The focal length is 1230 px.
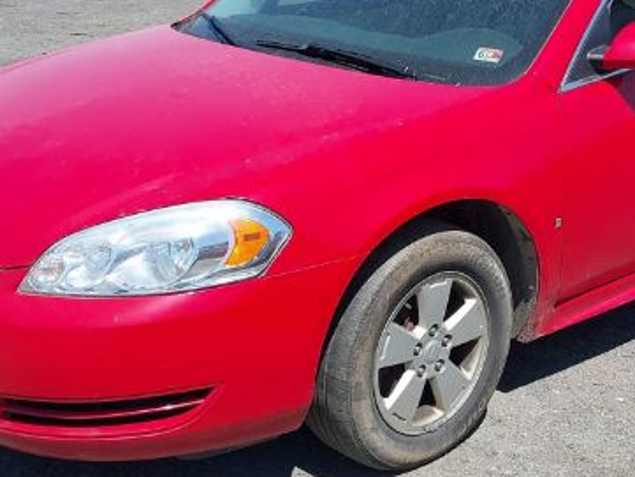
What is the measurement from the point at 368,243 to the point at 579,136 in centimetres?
94

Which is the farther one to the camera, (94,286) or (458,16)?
(458,16)

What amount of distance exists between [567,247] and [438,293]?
58 cm

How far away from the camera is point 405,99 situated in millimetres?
3668

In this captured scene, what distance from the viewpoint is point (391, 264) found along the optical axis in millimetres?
3416

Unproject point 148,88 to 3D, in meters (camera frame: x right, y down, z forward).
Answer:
(-0.53, -0.47, 3.91)

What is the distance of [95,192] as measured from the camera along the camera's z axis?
3292mm

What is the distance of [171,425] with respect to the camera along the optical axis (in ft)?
10.6

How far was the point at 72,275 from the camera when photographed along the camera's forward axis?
317 centimetres

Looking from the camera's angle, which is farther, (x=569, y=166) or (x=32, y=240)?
(x=569, y=166)

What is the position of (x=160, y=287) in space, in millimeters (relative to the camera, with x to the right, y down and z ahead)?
(-393, 123, 3144)

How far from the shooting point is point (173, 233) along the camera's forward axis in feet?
10.5

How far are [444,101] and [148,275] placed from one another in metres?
1.08

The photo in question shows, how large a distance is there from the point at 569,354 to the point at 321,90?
1535mm

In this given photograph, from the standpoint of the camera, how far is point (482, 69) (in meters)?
3.86

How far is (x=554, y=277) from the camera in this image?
12.9 ft

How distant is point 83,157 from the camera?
3.46 meters

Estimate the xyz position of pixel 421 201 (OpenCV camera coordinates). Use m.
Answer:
(0.29, -0.10, 3.45)

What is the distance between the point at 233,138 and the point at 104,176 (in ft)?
1.21

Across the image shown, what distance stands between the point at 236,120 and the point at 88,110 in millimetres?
508
